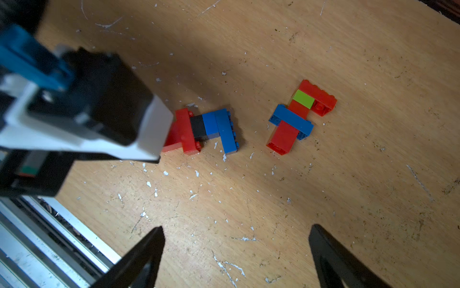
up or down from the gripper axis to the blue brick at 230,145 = Down
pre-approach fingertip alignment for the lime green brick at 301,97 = Right by 106 mm, then up by 33 mm
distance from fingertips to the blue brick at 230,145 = 152 mm
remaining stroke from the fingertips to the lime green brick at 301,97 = 199 mm
